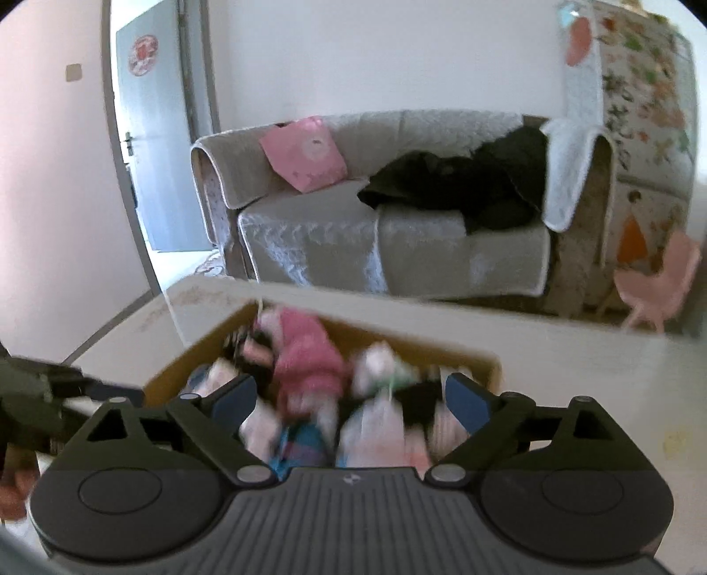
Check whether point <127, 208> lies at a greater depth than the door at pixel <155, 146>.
no
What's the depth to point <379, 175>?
~121.6 cm
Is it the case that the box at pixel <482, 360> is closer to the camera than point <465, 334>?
yes
